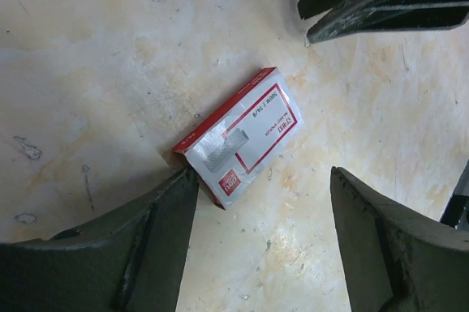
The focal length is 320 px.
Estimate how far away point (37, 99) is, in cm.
11.3
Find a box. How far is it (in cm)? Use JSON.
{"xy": [233, 146], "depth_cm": 15.3}
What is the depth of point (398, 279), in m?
0.07
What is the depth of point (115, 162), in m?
0.13
